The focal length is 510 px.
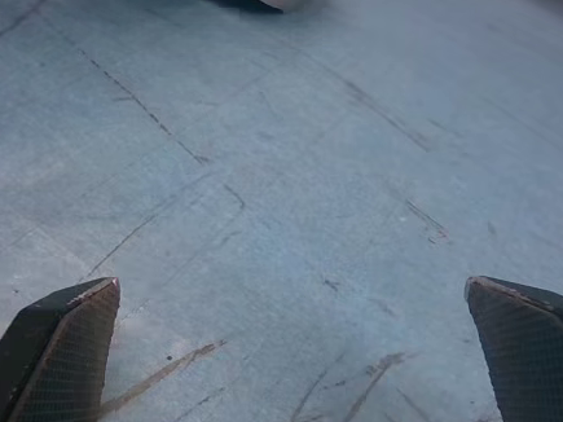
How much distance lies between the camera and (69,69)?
0.172 metres

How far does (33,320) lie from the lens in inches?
2.87

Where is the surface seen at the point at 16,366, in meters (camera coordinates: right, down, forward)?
(-0.035, 0.021, 0.064)

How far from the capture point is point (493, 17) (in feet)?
1.122

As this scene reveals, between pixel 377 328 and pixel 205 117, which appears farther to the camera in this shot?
pixel 205 117

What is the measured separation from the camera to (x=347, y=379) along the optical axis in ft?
0.408

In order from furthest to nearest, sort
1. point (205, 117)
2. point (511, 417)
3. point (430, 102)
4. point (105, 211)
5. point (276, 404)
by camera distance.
point (430, 102)
point (205, 117)
point (105, 211)
point (276, 404)
point (511, 417)

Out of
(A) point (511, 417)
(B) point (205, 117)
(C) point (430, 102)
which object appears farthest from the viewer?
(C) point (430, 102)

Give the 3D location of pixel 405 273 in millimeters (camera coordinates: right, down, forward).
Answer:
(37, 19, 157)

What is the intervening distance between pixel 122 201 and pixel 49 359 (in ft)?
0.253

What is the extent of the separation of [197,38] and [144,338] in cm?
14.0

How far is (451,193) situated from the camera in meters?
0.195

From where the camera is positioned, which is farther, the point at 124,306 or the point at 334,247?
the point at 334,247

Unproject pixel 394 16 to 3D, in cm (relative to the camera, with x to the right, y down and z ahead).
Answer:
(6.1, -10.6, 29.1)

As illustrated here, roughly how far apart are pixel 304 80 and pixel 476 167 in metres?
0.078

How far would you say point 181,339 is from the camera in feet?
0.382

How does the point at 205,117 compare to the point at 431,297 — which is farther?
the point at 205,117

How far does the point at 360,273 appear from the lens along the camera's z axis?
0.151 meters

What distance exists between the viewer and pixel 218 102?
18.7 centimetres

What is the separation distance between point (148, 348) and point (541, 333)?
3.04 inches

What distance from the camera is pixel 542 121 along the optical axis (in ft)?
0.862

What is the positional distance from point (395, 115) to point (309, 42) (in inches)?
2.17

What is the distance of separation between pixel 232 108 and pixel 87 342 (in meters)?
0.121
